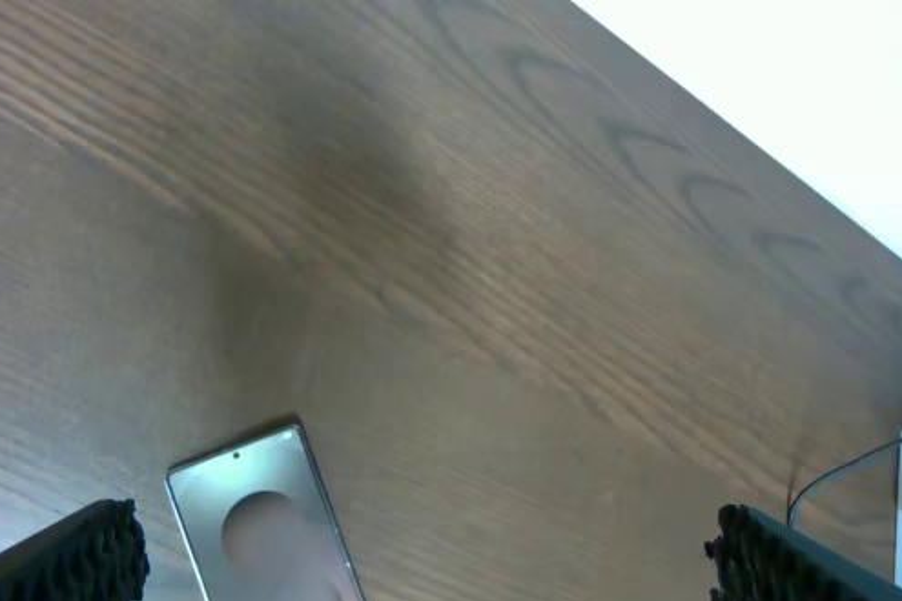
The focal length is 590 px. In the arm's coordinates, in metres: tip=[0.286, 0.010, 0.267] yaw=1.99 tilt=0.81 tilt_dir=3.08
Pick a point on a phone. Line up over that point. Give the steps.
Phone: at (248, 498)
Spot straight below the gripper: (224, 490)
Error right in the picture ≈ 0.014 m
Error up in the picture ≈ -0.004 m
Picture right, in the arm's axes = (cos(yaw), sin(yaw)) = (cos(1.99), sin(1.99)) = (-0.407, 0.913)
Picture up, in the arm's axes = (-sin(yaw), cos(yaw)) = (-0.913, -0.407)
Move = error right × picture right + error up × picture up = 0.014 × (-0.407, 0.913) + (-0.004) × (-0.913, -0.407) = (-0.002, 0.014) m
New position = tip + move = (0.286, 0.010) + (-0.002, 0.014) = (0.284, 0.024) m
Distance to move = √((-0.002)² + 0.014²) = 0.014 m
Lined up already (within 0.02 m)? 0.014 < 0.02, so yes
